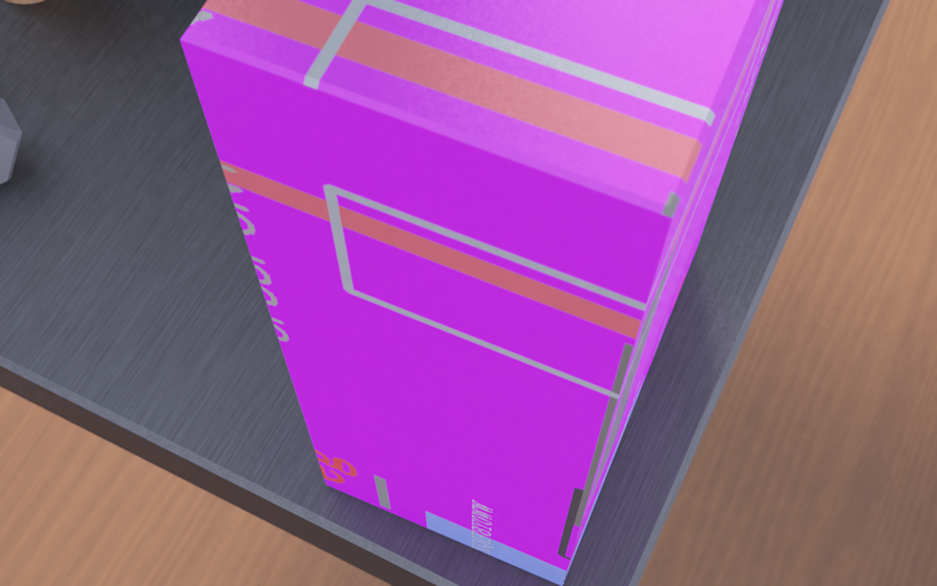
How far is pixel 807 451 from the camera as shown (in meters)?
1.26

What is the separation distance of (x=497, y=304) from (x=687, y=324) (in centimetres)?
15.8

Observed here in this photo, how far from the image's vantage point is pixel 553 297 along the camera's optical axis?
0.528ft

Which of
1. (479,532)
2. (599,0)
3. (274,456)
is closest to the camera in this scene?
(599,0)

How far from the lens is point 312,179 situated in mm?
161

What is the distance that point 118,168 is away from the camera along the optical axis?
34.0 centimetres

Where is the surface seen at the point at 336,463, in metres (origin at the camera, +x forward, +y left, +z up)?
(0.276, 0.031, -0.040)

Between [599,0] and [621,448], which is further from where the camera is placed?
[621,448]

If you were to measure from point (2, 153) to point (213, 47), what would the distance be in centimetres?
20.8

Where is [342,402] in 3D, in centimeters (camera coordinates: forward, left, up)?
(23.6, 2.5, -2.2)

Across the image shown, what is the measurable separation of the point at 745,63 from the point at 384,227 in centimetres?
5.7

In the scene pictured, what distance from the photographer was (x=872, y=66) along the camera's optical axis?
149.6 centimetres

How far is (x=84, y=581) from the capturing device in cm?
119.3

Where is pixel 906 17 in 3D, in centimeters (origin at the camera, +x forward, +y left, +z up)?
(153.2, -56.8, 35.7)

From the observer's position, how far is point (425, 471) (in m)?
0.25

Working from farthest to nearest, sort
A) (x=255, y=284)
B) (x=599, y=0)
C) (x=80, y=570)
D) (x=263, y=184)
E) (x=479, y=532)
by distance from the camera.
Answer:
(x=80, y=570) > (x=255, y=284) > (x=479, y=532) > (x=263, y=184) > (x=599, y=0)

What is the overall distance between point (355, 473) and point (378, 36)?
0.15 meters

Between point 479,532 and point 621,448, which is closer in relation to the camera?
point 479,532

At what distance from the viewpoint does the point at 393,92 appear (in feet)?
0.46

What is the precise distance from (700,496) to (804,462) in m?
0.12

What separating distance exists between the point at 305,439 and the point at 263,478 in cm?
1.4

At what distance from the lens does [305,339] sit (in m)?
0.21

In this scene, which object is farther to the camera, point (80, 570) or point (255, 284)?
point (80, 570)
